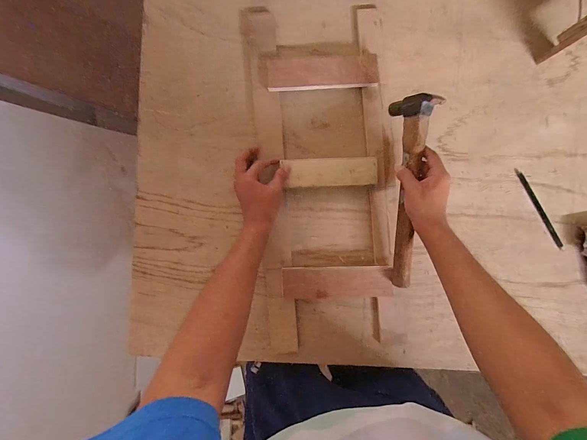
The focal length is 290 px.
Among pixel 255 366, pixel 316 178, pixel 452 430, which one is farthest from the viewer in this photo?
pixel 255 366

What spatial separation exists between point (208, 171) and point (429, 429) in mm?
496

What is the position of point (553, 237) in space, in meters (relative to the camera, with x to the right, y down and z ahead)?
(0.475, 0.032, 0.535)

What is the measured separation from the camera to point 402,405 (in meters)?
0.34

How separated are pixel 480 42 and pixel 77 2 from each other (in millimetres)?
1067

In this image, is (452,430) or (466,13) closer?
(452,430)

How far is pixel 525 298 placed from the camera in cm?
53.1

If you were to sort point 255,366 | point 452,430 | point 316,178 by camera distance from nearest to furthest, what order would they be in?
point 452,430 → point 316,178 → point 255,366

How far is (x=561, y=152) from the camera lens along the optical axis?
54.1 centimetres

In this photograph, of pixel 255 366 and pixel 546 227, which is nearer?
pixel 546 227

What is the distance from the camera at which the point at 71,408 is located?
2.872 ft

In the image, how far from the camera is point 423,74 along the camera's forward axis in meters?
0.54

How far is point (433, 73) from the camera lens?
0.54m

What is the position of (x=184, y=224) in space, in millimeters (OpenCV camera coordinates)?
(-201, 8, 537)

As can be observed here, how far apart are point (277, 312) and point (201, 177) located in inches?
11.26

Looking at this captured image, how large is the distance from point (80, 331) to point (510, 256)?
112.3cm

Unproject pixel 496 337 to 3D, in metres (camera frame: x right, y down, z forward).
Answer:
(0.238, 0.137, 0.342)

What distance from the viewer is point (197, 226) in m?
0.54

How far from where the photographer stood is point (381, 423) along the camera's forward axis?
30.6cm

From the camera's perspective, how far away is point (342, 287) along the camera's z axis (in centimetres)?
53.2

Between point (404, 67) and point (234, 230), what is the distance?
0.43 metres

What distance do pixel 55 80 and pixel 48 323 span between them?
70.6 centimetres
